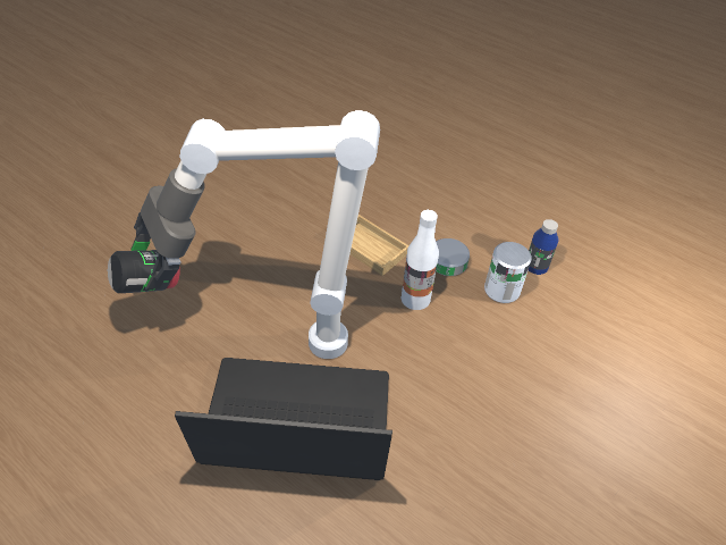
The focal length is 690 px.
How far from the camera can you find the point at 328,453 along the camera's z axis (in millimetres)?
1050

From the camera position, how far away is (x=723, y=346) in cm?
135.9

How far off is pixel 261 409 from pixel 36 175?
861 mm

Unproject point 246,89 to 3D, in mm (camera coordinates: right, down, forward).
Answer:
(-322, -506, 1892)

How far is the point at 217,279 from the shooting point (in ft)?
4.643

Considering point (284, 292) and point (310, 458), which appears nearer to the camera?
point (310, 458)

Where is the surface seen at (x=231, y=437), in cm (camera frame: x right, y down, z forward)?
(-19.7, 24.8, 102.6)

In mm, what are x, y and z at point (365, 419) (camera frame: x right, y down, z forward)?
(5, 256, 1196)

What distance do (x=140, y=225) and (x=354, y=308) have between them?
44.4 centimetres

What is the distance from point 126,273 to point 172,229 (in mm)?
134

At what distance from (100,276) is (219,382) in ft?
1.251

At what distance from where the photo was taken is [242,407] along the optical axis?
1.202m

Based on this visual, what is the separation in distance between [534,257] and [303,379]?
1.813 ft

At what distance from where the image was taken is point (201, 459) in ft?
3.661

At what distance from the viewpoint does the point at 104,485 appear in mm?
1106

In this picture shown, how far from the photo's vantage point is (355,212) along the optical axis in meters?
1.044

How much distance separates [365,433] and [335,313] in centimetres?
28.0

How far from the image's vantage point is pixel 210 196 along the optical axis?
5.205 ft

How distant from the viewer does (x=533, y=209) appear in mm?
1608
